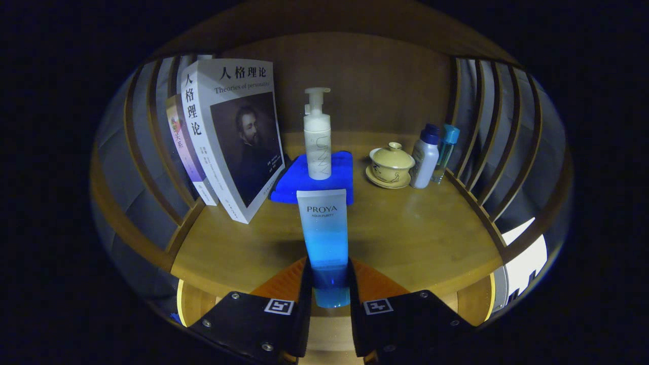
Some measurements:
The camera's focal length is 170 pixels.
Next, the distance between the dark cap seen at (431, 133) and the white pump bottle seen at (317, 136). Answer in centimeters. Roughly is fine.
It comes to 19 cm.

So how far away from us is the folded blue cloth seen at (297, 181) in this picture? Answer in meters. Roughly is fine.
Roughly 0.28 m from the viewpoint.

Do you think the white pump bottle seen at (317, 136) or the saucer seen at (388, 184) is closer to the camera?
The white pump bottle is closest.

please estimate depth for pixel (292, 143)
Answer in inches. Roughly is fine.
The camera is 14 in from pixel (292, 143).

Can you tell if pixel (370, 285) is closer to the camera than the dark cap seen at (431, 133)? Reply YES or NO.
YES.

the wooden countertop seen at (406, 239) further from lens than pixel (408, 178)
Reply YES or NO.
NO.

